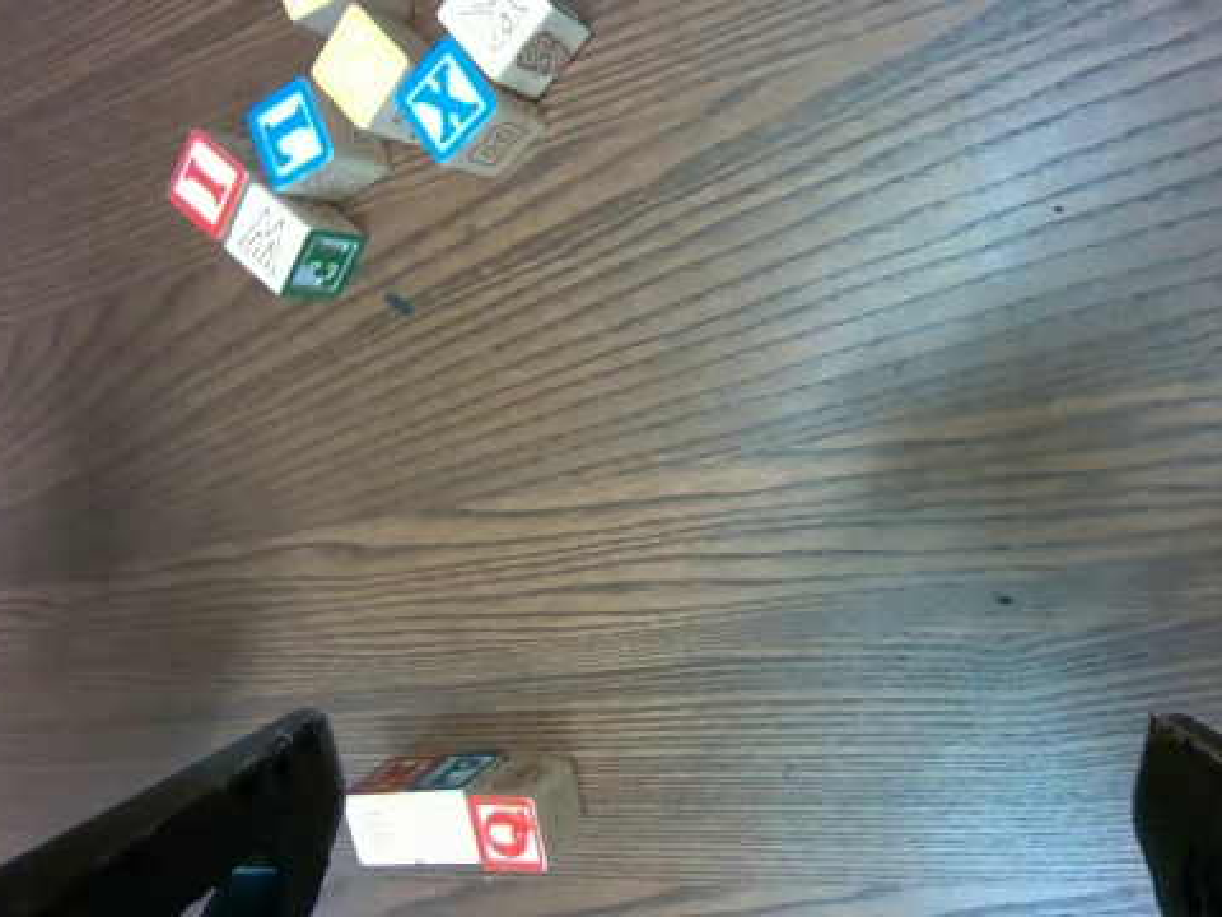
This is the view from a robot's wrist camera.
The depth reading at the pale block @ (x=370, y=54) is 27 centimeters.
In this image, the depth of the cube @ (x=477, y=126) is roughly 26 centimeters.
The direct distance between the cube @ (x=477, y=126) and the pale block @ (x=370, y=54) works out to 5 centimeters.
